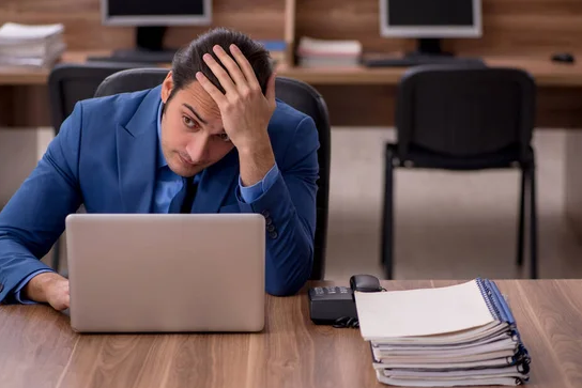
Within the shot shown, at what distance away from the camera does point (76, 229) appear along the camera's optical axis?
1403 mm

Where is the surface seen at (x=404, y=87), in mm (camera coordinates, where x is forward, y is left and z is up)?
(3284, -365, 343)

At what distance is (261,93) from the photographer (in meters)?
1.71

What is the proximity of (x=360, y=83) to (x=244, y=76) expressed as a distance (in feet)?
7.51

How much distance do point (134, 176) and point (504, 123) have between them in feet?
5.86

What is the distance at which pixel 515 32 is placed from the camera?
13.6ft

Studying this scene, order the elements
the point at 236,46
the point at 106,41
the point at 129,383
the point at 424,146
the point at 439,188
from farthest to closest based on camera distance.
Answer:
the point at 439,188
the point at 106,41
the point at 424,146
the point at 236,46
the point at 129,383

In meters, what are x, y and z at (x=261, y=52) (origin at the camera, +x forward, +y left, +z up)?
(1.74, 0.05, 0.24)

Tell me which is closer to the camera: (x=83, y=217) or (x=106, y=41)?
(x=83, y=217)

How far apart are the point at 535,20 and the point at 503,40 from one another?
152mm

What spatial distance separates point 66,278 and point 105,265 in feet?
0.89

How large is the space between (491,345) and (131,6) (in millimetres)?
2946

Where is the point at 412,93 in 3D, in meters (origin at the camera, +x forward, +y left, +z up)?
(3.30, -0.39, 0.32)

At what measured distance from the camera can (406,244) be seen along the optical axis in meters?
4.08

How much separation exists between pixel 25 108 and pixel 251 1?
99 centimetres

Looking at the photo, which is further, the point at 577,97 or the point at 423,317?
the point at 577,97

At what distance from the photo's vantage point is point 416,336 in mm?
1361

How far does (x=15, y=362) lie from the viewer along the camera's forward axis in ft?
4.63

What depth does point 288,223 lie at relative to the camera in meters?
1.75

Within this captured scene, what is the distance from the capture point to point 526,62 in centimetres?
394

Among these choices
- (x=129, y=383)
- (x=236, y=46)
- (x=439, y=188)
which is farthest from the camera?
(x=439, y=188)

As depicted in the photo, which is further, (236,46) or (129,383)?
(236,46)

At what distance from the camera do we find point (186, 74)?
68.4 inches
